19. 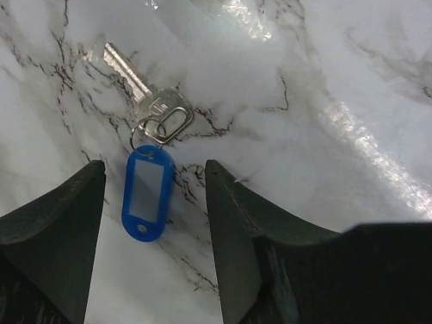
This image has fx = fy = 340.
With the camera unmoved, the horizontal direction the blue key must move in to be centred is right.
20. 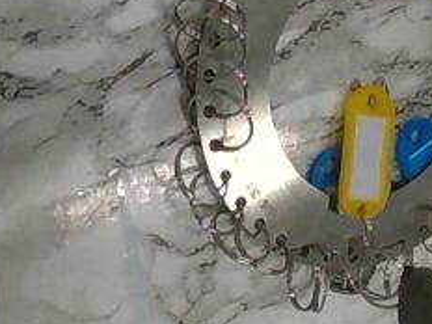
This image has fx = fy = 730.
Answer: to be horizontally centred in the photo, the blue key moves left.
